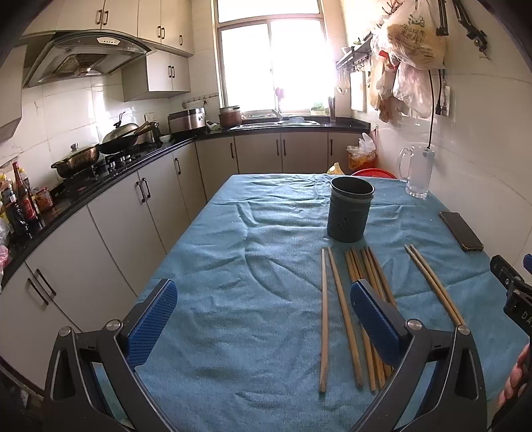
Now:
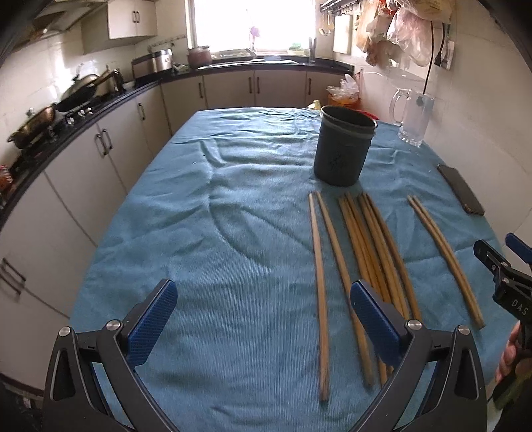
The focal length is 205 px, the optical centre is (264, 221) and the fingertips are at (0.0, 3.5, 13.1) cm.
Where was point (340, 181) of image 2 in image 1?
[347, 239]
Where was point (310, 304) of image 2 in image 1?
[316, 325]
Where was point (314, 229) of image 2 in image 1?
[323, 274]
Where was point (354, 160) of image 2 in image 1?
[356, 221]
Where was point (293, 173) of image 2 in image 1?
[310, 233]
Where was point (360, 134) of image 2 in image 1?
[361, 200]
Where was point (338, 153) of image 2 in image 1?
[344, 217]
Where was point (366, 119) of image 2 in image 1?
[366, 186]
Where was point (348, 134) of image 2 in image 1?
[351, 201]
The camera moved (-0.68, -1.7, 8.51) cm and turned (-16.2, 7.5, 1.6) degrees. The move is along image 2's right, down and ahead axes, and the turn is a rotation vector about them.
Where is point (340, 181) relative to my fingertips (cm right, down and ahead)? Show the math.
Match in image 1: (347, 239)
Lens distortion: small
With the camera's turn undone = (347, 239) rotated by (16.2, -7.5, -1.6) degrees = (318, 179)
Disparity in x = 318 - 340 = -22 px
Pixels from centre = 318 - 264 = 54 px
Depth = (focal length * move right - pixels from centre * move ahead) / disparity = (205 * (-0.68) - 54 * 8.51) / (-22) = (-139.4 - 459.54) / (-22) = -598.94 / (-22) = 27.2 cm
Right of the camera: about 10.8 cm
Down from the camera: about -5.7 cm
Offset = (right, down, depth) - fingertips = (10.8, -5.7, 27.2) - (0.0, 3.5, 13.1) = (10.8, -9.2, 14.1) cm
Between the fingers? no
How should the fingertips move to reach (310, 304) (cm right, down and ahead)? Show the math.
Match in image 1: (316, 325)
Lens distortion: too large to triangulate
Depth: about 17.3 cm
Right of the camera: about 4.2 cm
Down from the camera: about 7.6 cm
Offset = (right, down, depth) - fingertips = (4.2, 7.6, 17.3) - (0.0, 3.5, 13.1) = (4.2, 4.1, 4.2) cm
Between the fingers? no
